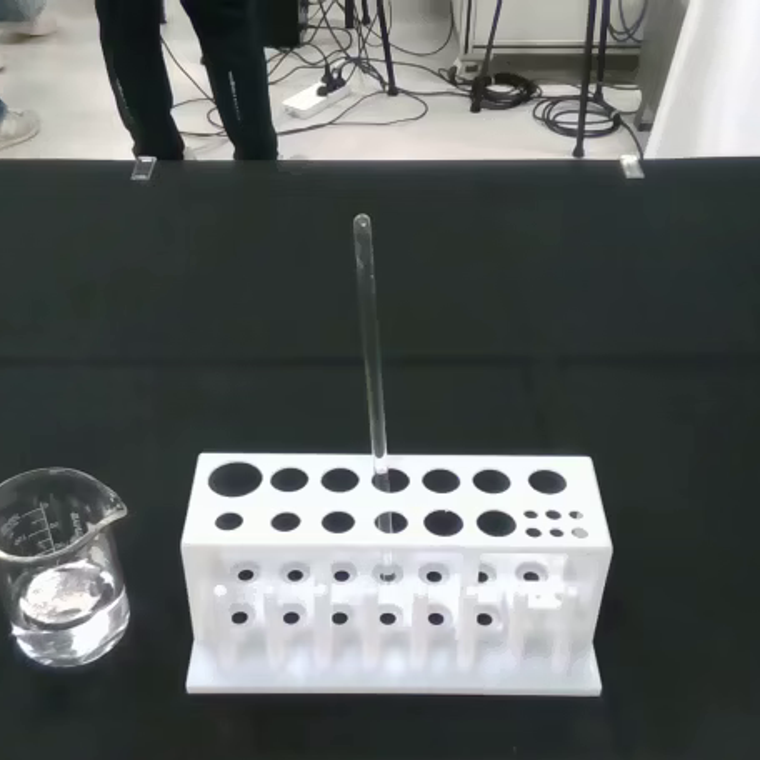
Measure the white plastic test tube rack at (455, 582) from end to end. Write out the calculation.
Real span ≈ 22.5 cm
Endpoints: (185, 572), (605, 575)
Span in the image = √((605 - 185)² + (575 - 572)²) = 420 px
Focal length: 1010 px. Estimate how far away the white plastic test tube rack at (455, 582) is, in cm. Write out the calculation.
Depth = focal length × real span / span in the image = 1010 × 22.5 / 420 = 54.1 cm
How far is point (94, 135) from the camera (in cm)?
273.6
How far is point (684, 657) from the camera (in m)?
0.589
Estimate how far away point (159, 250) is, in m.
0.921
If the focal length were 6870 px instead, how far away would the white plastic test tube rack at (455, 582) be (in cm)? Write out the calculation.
Depth = focal length × real span / span in the image = 6870 × 22.5 / 420 = 368.0 cm
